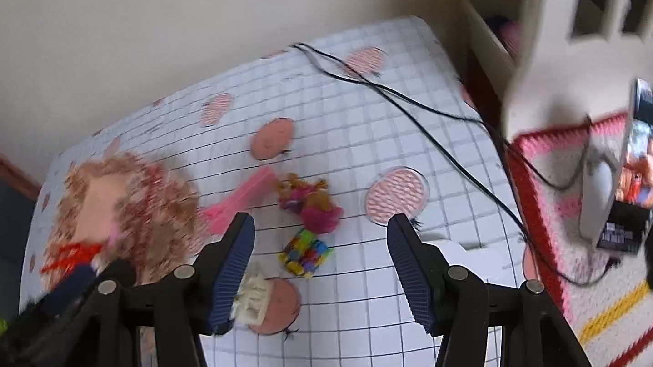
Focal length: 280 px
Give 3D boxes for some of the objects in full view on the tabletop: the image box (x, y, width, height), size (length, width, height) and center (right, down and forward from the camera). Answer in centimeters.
- colorful puzzle cube: [279, 228, 54, 50]; [4.1, 3.3, 3.6]; [-1.8, 7.2, 26.8] cm
- small pink doll toy: [278, 173, 65, 62]; [8.1, 5.0, 3.9]; [-1.7, 1.7, 29.2] cm
- pink plastic object: [300, 206, 43, 29]; [3.6, 2.3, 3.7]; [-0.2, 4.0, 27.7] cm

